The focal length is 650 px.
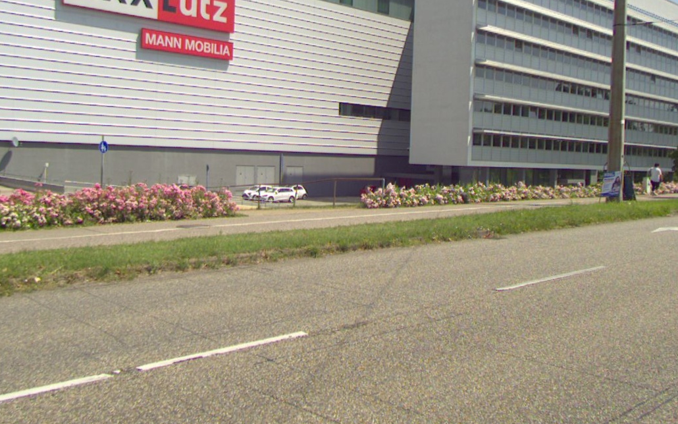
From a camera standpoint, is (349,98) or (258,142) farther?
(349,98)

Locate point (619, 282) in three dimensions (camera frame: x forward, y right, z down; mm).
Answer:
(8744, 3507, 839)

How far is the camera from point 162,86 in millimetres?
60847

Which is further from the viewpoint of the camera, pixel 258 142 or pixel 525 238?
pixel 258 142

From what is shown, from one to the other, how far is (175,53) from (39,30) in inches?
516

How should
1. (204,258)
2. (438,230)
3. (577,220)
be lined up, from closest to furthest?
1. (204,258)
2. (438,230)
3. (577,220)

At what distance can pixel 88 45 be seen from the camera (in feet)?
181

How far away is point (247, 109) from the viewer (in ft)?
223

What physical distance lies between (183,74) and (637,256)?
5652 centimetres

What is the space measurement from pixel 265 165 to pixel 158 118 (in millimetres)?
14033

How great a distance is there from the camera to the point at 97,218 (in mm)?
13590

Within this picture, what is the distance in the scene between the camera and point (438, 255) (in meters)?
10.8

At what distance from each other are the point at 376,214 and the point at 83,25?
4767 centimetres

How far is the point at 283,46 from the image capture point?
7078 centimetres

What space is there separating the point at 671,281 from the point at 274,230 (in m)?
6.22

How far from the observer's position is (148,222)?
13813mm

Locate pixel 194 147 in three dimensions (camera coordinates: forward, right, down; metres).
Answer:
(64.14, -14.51, -6.13)

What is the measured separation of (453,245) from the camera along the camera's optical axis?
12276mm

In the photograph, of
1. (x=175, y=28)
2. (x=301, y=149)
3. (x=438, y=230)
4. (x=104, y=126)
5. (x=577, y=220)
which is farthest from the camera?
(x=301, y=149)

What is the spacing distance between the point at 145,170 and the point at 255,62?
55.2ft

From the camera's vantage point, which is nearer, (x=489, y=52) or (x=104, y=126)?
(x=104, y=126)

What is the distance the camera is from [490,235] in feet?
46.7

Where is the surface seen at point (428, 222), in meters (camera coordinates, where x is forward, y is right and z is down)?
(14.21, 1.88, 0.20)
